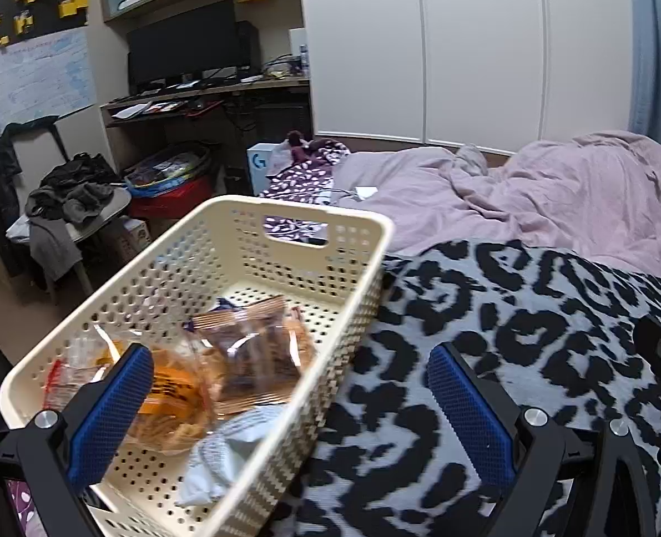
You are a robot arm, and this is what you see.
Give me the depth of the surface at (x=139, y=127). Roughly is fine.
approx. 1953 mm
Say which is more distant from the camera: the surface at (x=560, y=192) or the surface at (x=437, y=143).
the surface at (x=437, y=143)
How far off is the surface at (x=452, y=434) from the surface at (x=25, y=344)? Roughly is fine.
approx. 1768 mm
